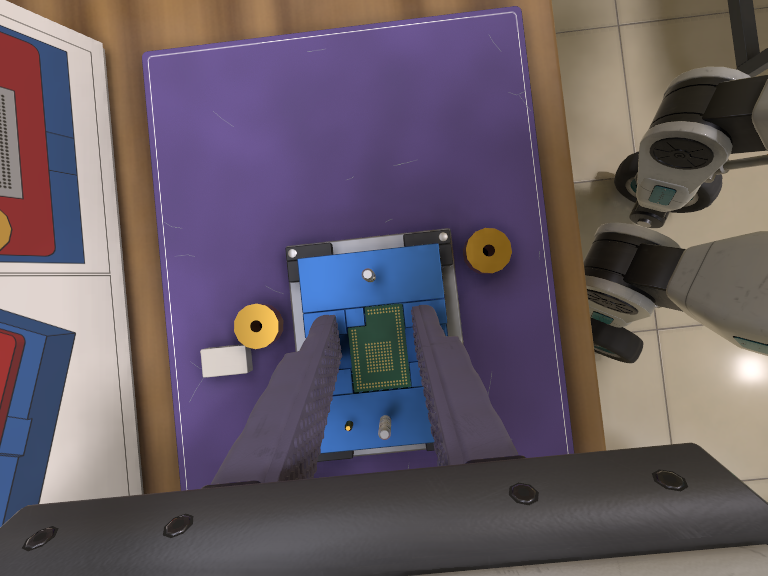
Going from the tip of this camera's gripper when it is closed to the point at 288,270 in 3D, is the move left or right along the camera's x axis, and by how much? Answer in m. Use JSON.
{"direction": "left", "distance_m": 0.049}

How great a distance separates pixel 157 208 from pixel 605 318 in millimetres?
741

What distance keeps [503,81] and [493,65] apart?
0.44 inches

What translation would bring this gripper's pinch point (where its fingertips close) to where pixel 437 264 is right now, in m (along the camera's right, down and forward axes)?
(0.032, -0.035, 0.001)

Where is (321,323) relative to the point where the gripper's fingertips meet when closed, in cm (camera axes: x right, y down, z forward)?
(-2.6, -0.6, -1.7)

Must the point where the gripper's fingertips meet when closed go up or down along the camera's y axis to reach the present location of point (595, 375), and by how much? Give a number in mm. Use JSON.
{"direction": "down", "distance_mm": 29}

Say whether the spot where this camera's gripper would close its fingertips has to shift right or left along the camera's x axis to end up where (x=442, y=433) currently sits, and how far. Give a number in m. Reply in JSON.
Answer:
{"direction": "right", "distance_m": 0.019}

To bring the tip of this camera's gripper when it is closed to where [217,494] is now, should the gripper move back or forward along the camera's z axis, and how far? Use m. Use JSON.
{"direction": "back", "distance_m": 0.134}

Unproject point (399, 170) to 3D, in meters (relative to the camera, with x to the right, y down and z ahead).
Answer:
(0.009, -0.069, 0.232)

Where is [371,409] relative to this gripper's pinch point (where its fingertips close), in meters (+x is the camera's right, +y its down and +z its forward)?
(-0.002, 0.041, 0.000)

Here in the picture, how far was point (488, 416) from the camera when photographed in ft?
0.344

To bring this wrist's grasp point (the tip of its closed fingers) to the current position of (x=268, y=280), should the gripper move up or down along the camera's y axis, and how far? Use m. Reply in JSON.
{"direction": "up", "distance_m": 0.027}

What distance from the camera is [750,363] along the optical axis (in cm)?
100.9

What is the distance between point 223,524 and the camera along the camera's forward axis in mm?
66

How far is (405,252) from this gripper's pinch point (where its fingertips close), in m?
0.044

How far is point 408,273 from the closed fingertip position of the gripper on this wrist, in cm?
3.5

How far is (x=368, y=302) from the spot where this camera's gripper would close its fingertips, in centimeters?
1.6

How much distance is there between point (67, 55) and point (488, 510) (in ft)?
1.003

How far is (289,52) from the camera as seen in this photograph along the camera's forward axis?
0.236 m

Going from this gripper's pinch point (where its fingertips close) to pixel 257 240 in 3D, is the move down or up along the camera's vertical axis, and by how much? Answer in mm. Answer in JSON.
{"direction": "up", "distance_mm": 51}
